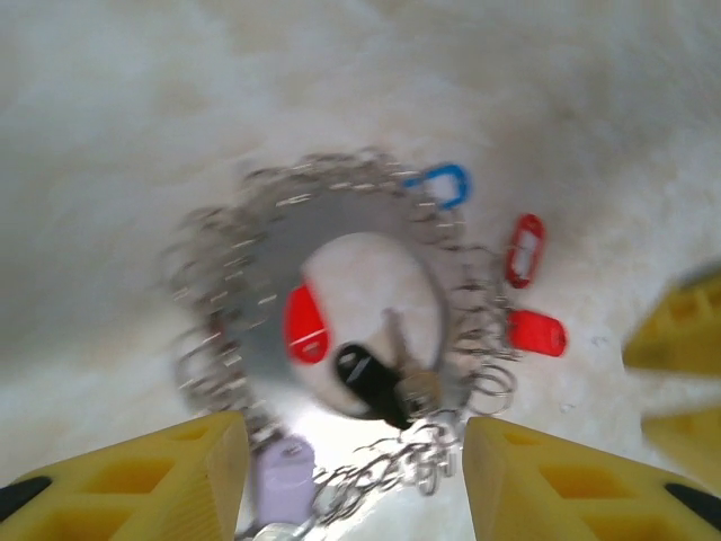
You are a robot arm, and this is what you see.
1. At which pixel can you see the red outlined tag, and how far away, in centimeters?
x=524, y=248, 26.1 centimeters
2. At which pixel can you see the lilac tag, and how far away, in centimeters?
x=282, y=479, 18.0 centimeters
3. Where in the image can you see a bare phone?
Bare phone not found.
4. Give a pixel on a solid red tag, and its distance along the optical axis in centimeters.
x=534, y=333, 25.0 centimeters
